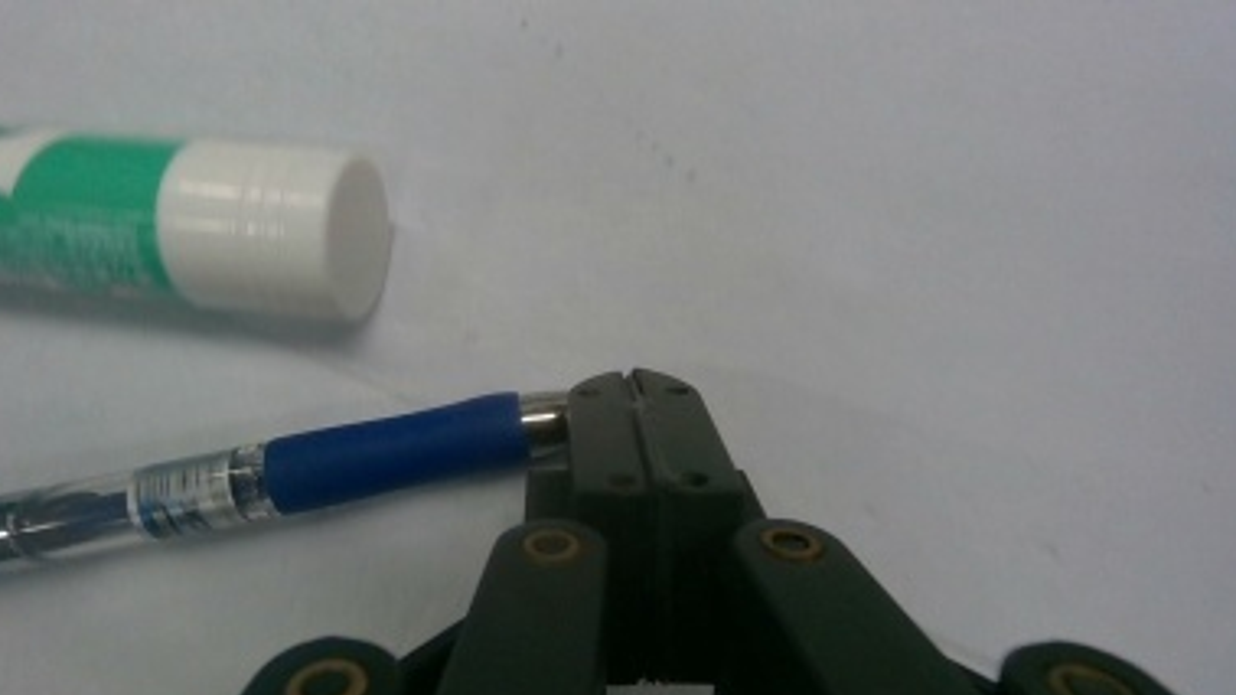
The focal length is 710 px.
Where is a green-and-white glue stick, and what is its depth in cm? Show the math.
Pixel: (239, 226)
Edges: (124, 293), (135, 140)
Span in pixels = sqrt((135 - 124)^2 + (293 - 140)^2) = 153 px
Actual span ≈ 2.3 cm
Distance = focal length * actual span / span in pixels = 710 * 2.3 / 153 = 10.7 cm
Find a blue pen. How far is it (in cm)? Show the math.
Pixel: (282, 478)
Edges: (212, 455), (227, 525)
Span in pixels = sqrt((227 - 212)^2 + (525 - 455)^2) = 72 px
Actual span ≈ 1.1 cm
Distance = focal length * actual span / span in pixels = 710 * 1.1 / 72 = 10.8 cm
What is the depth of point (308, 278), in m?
0.105
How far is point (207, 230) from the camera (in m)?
0.103
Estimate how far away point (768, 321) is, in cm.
11.7
